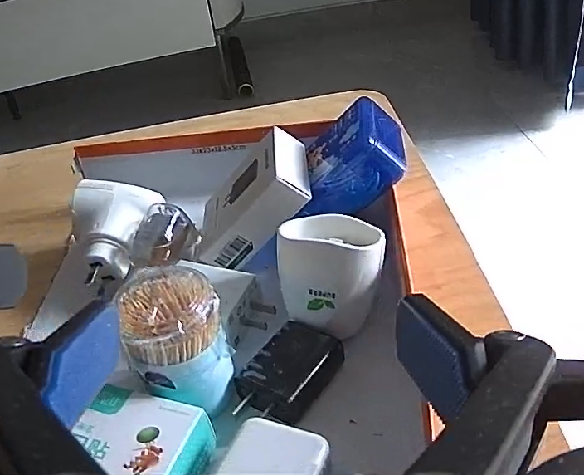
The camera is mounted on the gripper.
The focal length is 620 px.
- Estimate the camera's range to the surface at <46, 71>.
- 1.258 m.
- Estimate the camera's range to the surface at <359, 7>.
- 1.711 m.
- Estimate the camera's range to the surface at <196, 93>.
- 1.530 m.
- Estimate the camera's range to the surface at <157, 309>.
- 0.268 m.
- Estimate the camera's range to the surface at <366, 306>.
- 0.311 m.
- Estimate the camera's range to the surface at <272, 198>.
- 0.332 m.
